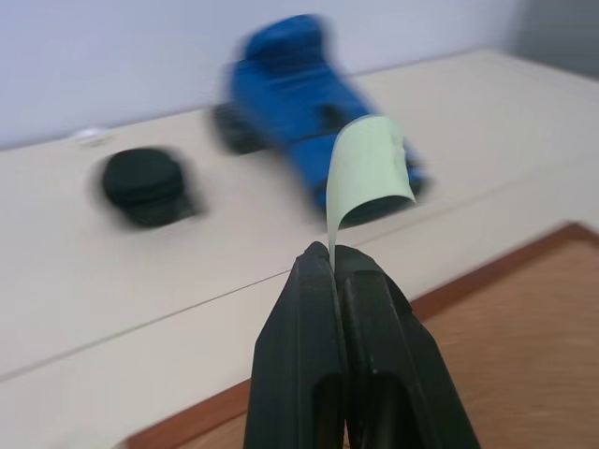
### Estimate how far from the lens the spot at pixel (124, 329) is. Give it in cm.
26.4

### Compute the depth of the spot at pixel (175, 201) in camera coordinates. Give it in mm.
339

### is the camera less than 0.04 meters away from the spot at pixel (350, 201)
No.

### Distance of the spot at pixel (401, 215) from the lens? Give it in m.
0.354

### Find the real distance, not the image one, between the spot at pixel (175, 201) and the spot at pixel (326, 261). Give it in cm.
28.5

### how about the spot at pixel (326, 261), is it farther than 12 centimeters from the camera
No.

